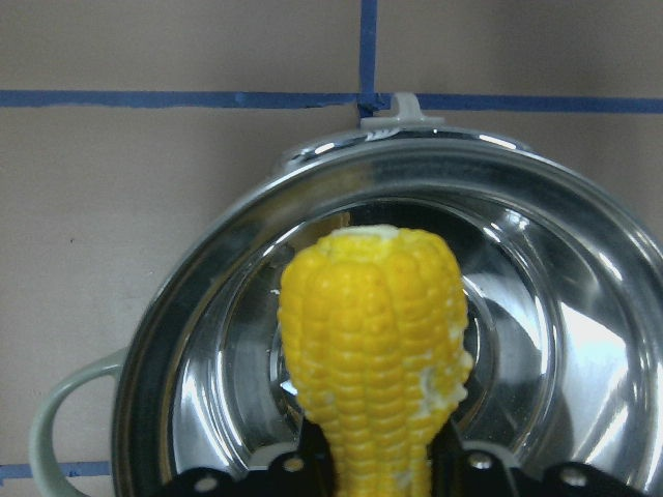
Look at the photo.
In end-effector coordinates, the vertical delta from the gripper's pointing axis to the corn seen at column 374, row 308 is 2 in up.
